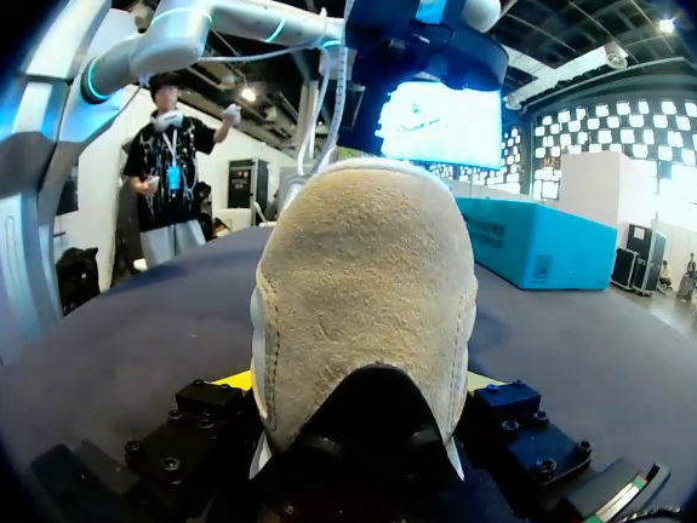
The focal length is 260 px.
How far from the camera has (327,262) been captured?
0.229 ft

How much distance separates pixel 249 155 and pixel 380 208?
5.957m

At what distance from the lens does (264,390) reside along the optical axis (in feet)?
0.225

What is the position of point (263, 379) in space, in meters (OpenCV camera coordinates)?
(-0.027, 0.036, 0.070)

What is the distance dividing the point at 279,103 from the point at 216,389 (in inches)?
266.34

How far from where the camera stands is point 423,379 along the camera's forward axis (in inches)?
2.48

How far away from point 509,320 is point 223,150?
17.761 ft

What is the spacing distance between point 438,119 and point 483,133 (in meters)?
0.323

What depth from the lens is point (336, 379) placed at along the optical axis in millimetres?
61

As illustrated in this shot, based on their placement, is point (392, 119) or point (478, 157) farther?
point (392, 119)

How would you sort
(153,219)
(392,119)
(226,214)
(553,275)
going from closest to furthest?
(553,275) → (153,219) → (392,119) → (226,214)

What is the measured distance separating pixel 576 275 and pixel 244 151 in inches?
229.90

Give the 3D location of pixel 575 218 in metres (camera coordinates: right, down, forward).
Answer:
(0.387, -0.082, 0.306)

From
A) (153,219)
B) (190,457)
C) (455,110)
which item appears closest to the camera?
(190,457)

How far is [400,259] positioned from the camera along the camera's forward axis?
0.069 metres

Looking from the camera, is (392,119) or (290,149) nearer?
(392,119)

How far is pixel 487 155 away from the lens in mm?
1393

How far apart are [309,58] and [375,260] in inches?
232.19

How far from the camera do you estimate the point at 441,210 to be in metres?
0.074

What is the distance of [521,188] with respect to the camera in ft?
16.518

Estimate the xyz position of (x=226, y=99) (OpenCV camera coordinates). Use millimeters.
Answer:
(-2709, -3579, 4314)

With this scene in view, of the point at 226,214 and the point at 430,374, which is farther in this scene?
the point at 226,214

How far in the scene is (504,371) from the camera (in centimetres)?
15.6
